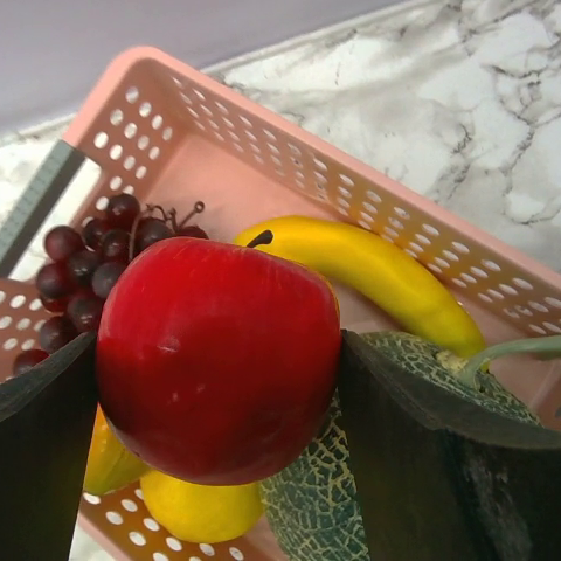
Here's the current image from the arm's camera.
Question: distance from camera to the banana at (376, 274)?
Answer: Roughly 24.4 cm.

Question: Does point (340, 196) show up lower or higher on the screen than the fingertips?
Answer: In the image, point (340, 196) appears higher than the fingertips.

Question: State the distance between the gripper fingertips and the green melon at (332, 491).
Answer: 6.5 cm.

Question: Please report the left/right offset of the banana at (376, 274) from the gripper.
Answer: That's 7.9 cm right.

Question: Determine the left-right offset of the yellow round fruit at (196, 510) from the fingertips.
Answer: Maybe 1.4 cm left.

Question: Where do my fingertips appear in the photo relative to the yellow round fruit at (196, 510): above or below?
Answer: In the photo, the fingertips are above the yellow round fruit at (196, 510).

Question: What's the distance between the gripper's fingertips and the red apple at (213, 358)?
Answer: I estimate 4.1 cm.

